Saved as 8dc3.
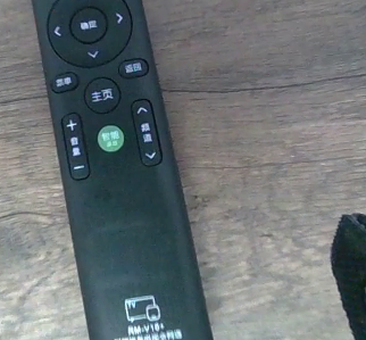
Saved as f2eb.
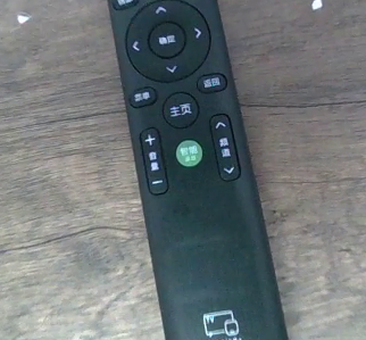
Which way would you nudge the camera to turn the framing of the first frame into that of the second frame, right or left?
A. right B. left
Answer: B
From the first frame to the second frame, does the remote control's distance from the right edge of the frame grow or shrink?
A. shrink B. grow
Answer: A
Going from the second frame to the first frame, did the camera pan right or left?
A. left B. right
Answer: B
